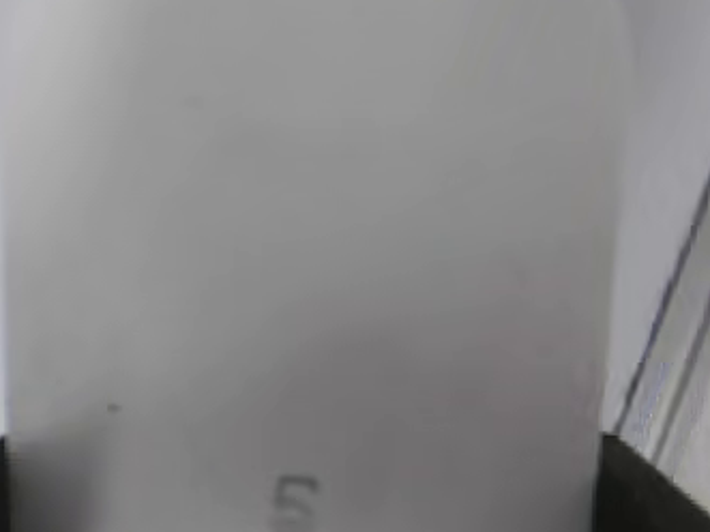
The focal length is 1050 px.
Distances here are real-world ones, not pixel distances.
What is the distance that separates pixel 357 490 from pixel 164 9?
0.165 ft

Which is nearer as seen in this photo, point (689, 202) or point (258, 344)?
point (258, 344)

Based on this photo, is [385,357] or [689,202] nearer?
[385,357]

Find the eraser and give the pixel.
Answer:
(320, 288)

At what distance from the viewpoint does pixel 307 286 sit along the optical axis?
102mm

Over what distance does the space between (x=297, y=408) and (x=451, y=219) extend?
0.024 meters

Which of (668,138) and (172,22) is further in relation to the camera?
(668,138)

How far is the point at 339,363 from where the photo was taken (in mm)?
103

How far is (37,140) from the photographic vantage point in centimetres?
10.1

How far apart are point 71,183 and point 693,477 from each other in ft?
0.776

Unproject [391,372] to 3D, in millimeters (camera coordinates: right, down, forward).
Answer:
(4, 10, 103)

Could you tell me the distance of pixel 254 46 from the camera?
0.100 m

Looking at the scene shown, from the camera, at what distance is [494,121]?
0.101 m

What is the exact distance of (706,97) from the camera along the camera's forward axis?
0.271 meters

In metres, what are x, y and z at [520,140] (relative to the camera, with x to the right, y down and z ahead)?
(0.016, -0.012, 0.102)

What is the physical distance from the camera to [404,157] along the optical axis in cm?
10.1

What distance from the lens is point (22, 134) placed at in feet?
0.330
